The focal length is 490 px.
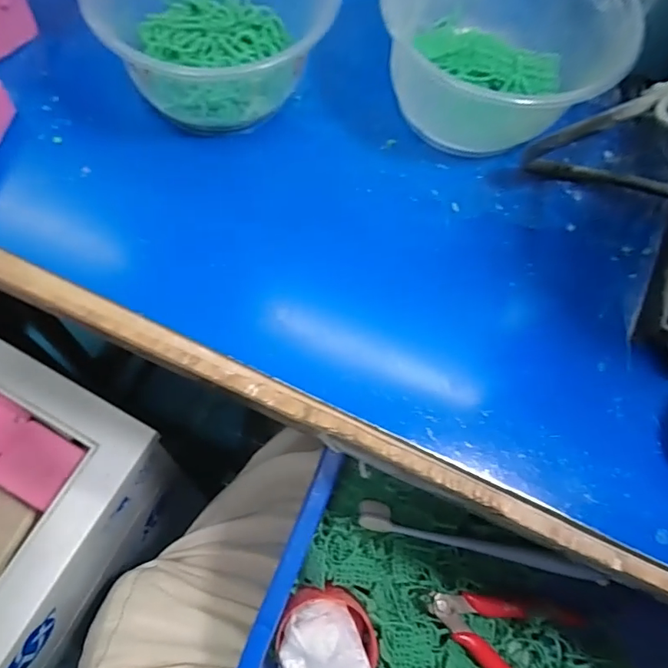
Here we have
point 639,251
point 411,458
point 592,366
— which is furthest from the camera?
point 639,251

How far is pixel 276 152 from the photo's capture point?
1.124 ft

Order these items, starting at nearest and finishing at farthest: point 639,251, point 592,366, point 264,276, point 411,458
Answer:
point 411,458, point 592,366, point 639,251, point 264,276

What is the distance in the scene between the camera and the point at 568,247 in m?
0.315

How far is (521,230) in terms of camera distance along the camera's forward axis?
31.8 cm

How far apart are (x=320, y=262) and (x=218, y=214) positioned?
3.18 inches

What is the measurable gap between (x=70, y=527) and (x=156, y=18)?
0.352 m

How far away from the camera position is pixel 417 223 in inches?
12.95

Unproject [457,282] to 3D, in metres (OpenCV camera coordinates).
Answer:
(0.075, -0.030, 0.332)

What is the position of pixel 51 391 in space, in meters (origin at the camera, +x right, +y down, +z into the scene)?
(-0.235, 0.048, 0.380)

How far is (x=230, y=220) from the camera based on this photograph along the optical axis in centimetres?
36.2

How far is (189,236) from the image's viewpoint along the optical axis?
0.359m

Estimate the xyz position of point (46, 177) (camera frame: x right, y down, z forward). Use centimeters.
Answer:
(-18.5, -9.9, 31.0)

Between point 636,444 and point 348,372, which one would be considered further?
point 348,372

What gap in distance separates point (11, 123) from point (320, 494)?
297mm

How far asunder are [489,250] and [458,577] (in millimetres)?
224

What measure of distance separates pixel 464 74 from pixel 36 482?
1.411 ft

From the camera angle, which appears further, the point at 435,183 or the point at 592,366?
the point at 435,183

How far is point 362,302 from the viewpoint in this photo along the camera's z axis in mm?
364

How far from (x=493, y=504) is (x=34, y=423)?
1.211ft

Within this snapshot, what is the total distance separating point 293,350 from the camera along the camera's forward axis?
388 mm

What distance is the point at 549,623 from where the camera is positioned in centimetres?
34.2

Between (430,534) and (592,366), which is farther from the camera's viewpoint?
(430,534)
